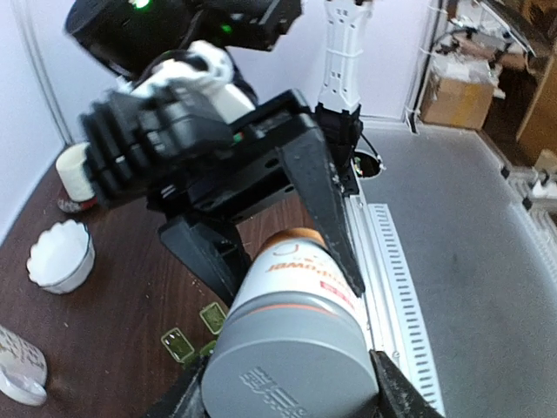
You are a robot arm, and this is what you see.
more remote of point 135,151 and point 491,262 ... Point 491,262
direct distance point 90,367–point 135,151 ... 16.4 inches
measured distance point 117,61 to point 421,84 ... 29.3 inches
